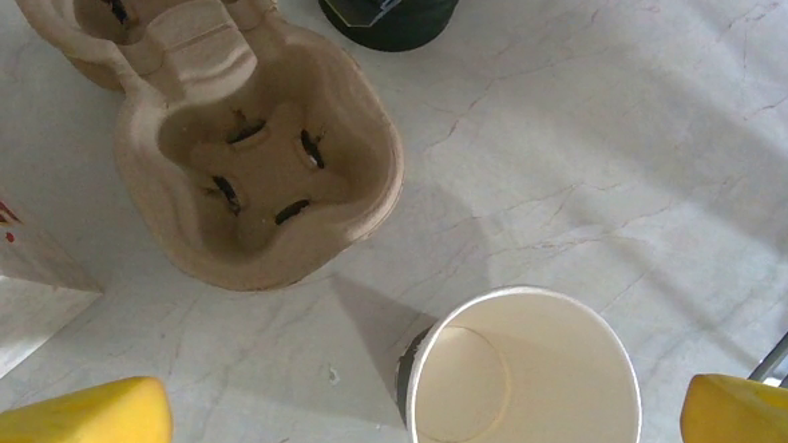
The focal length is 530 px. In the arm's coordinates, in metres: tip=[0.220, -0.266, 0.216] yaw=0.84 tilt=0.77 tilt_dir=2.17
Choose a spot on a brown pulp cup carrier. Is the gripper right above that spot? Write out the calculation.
Brown pulp cup carrier: at (260, 146)
Spot straight below the gripper: (340, 377)
Offset right in the image ~ -0.047 m
Offset up in the image ~ 0.112 m
Image right, in the arm's axes = (cos(yaw), sin(yaw)) = (cos(0.84), sin(0.84)) = (0.667, 0.745)
Image up, in the arm's axes = (-sin(yaw), cos(yaw)) = (-0.745, 0.667)
Move = offset right * image right + offset up * image up = -0.047 * (0.667, 0.745) + 0.112 * (-0.745, 0.667) = (-0.115, 0.040) m
Target = tip + move = (0.220, -0.266) + (-0.115, 0.040) = (0.105, -0.226) m
Length of the move = sqrt((-0.115)**2 + 0.040**2) = 0.122 m
Lined up (within 0.02 m)? 0.122 >= 0.02, so no
